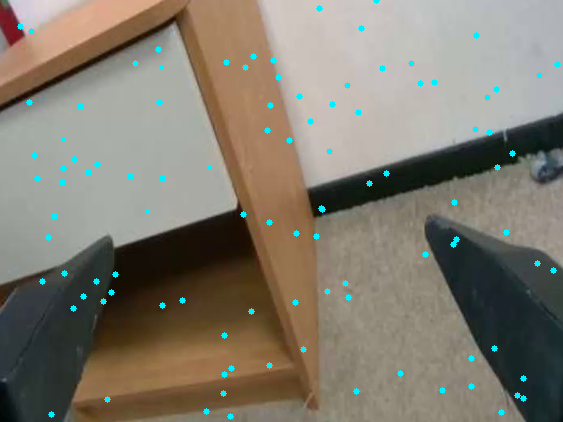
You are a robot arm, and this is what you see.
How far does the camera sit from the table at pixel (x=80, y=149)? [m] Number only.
0.372
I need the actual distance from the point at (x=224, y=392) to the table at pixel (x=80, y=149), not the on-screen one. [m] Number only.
0.360
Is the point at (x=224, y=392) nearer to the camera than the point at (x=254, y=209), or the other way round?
point at (x=254, y=209)
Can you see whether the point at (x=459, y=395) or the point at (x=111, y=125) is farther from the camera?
point at (x=459, y=395)
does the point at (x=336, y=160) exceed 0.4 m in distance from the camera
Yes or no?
Yes.
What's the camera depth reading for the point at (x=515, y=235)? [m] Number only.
0.662
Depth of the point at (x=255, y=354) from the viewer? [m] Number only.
0.565
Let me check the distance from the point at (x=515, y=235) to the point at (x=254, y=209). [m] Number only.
0.471
